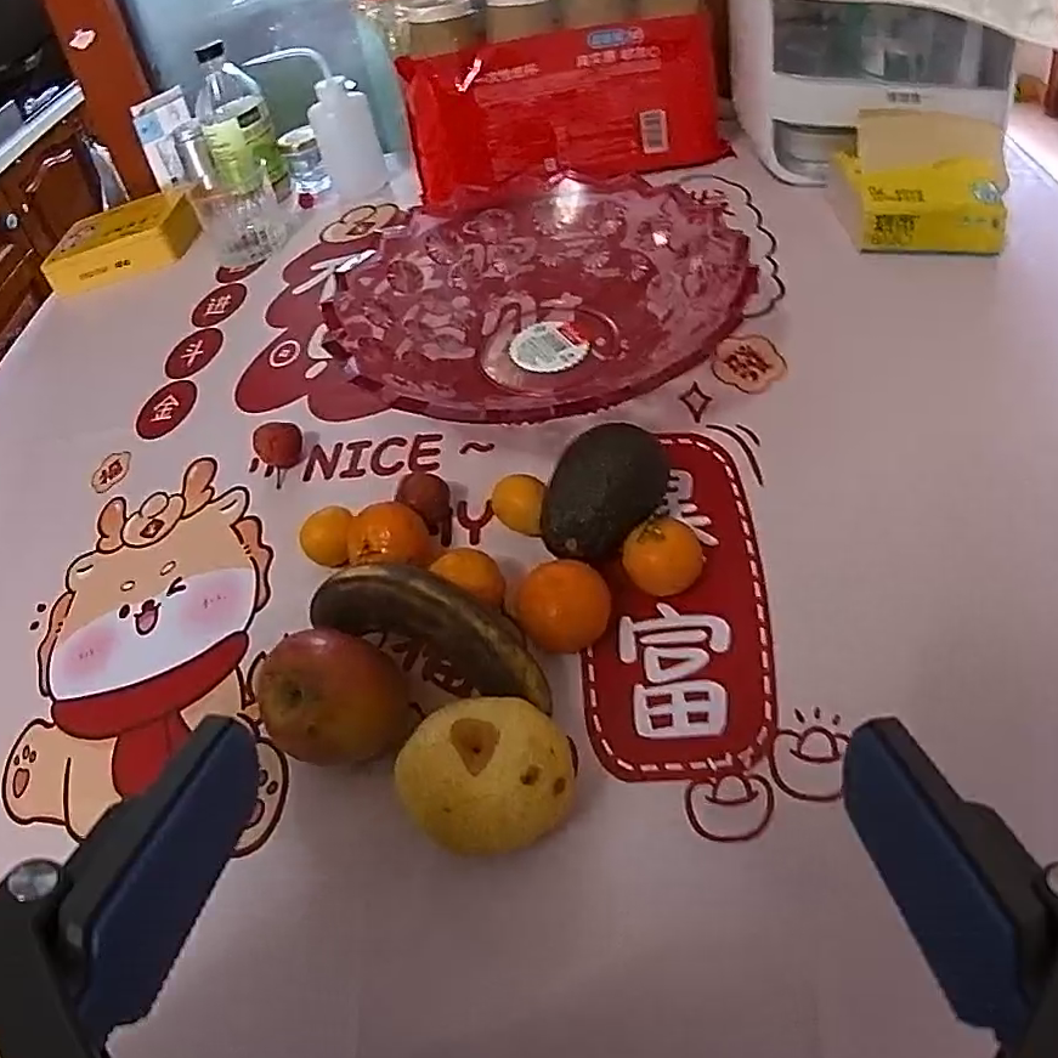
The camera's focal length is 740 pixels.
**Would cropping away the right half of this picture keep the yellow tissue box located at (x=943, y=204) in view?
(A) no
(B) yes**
(A)

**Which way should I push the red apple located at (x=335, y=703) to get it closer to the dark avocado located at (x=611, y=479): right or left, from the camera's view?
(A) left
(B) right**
(B)

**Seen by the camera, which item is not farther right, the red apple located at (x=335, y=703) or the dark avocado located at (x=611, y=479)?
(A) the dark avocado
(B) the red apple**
(B)

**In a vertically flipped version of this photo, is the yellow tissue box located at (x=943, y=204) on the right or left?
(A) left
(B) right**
(B)

